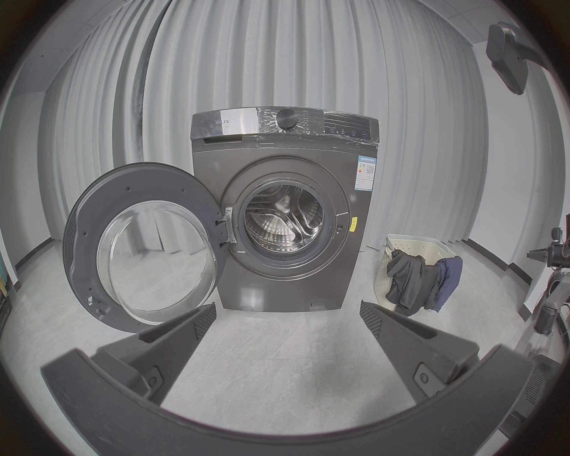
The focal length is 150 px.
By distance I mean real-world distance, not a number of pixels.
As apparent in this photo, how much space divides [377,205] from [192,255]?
1.54 m

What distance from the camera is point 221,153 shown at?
41.5 cm

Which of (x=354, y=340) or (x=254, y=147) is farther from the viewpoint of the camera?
(x=354, y=340)

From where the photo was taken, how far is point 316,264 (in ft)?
1.91

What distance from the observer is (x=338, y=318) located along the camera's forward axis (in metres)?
0.67

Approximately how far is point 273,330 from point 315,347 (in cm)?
19.7

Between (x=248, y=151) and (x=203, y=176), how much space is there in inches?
6.56

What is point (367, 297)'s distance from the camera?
2.567 feet

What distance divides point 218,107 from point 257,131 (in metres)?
0.69

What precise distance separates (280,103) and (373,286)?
129.2 cm

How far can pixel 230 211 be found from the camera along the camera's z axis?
496 mm

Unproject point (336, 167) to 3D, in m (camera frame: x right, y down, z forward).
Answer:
(0.155, -0.182, 0.438)

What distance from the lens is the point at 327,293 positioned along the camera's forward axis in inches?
25.37

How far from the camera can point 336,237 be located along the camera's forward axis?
54.0 centimetres

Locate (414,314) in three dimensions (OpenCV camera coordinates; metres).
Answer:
(0.707, 0.477, 0.610)

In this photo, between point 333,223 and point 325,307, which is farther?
point 325,307

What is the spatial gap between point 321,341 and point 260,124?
83.1 cm

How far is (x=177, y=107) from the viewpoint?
709 millimetres

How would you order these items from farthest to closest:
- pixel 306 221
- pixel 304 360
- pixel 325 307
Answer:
pixel 306 221 > pixel 325 307 > pixel 304 360

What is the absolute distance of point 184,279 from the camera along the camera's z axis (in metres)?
0.85

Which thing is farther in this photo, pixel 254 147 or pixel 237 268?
pixel 237 268

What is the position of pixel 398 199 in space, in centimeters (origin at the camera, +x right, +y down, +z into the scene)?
(95.3, -23.4, 110.6)

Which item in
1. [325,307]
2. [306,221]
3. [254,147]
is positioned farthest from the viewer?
[306,221]
